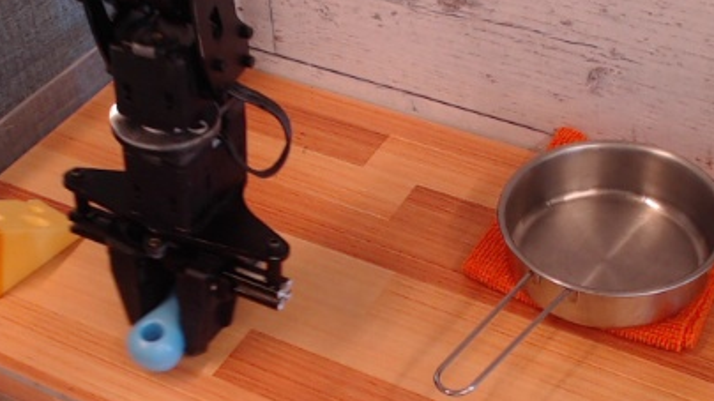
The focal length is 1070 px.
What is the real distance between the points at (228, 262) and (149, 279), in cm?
4.6
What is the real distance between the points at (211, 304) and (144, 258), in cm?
3.9
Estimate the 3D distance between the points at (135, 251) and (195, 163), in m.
0.057
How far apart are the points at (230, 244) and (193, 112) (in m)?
0.055
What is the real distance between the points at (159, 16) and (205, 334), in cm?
13.3
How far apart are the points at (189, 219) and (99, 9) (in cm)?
8.6
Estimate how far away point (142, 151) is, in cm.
40.4
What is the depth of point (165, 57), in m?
0.374
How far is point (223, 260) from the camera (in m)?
0.432
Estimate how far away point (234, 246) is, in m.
0.418
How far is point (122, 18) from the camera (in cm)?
39.3
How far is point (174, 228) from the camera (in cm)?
42.2
